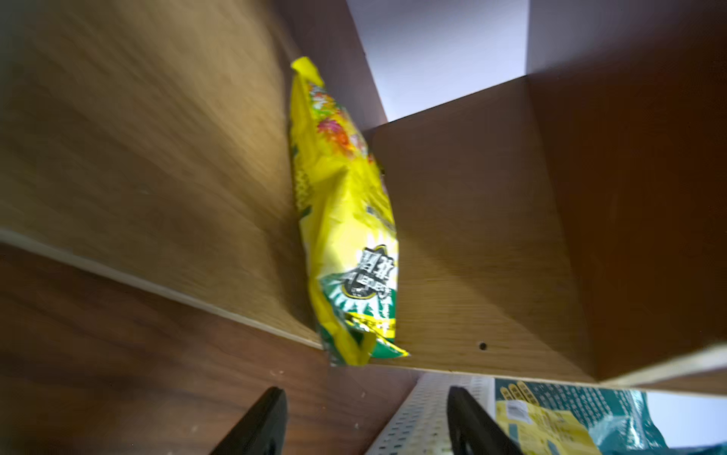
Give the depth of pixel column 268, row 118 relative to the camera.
0.140 m.
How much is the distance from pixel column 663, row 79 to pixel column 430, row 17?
0.302 m.
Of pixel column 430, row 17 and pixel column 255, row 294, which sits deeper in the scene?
Pixel column 430, row 17.
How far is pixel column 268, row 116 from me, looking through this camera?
0.141 m.
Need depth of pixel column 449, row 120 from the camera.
0.261 m.
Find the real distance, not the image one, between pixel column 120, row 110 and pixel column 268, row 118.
0.068 m.
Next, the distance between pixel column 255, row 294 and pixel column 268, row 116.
0.090 m.
